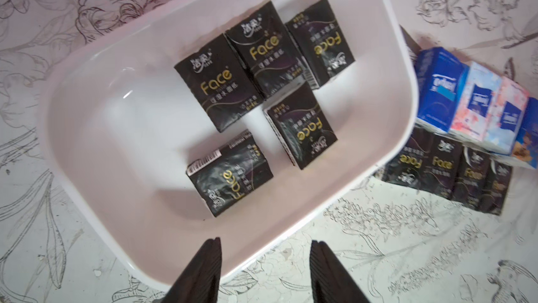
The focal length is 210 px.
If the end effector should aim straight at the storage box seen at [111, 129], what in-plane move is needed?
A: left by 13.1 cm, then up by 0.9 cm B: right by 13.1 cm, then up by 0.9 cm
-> A: left by 13.1 cm, then up by 0.9 cm
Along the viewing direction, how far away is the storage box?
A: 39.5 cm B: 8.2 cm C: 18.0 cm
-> C: 18.0 cm
